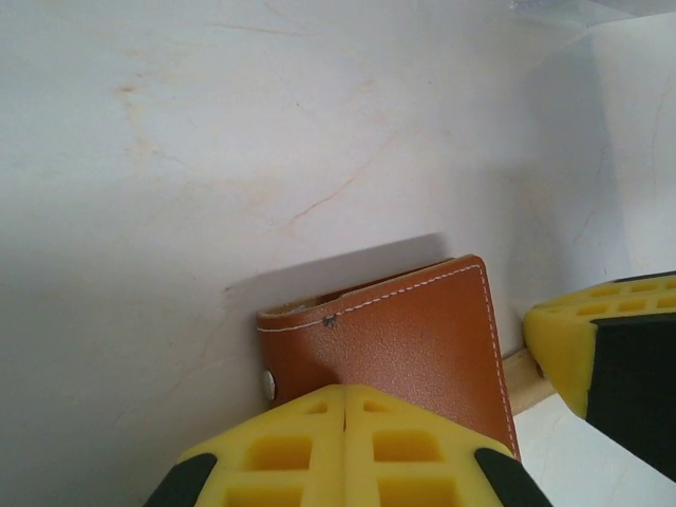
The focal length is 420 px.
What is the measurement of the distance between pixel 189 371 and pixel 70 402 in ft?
0.069

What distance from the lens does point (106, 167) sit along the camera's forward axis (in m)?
0.079

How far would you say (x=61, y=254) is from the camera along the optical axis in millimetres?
73

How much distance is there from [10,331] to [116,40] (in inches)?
2.29

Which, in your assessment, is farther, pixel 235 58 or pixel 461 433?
pixel 235 58

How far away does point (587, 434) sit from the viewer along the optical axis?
0.655ft

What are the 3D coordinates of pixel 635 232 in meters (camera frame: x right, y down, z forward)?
(0.200, -0.013, 0.276)

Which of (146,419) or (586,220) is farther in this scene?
(586,220)

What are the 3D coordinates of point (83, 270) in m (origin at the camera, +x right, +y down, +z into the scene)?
(-0.046, 0.003, 0.075)

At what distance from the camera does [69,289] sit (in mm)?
73

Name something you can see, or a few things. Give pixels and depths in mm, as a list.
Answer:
- card holder [406,344]: 107 mm

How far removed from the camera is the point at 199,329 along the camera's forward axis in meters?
0.087

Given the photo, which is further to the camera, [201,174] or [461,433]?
[201,174]

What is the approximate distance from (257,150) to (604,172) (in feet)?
0.781

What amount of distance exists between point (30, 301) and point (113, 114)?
3.8cm

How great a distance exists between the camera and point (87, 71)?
78 mm

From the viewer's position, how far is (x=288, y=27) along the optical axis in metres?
0.110

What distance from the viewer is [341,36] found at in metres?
0.122
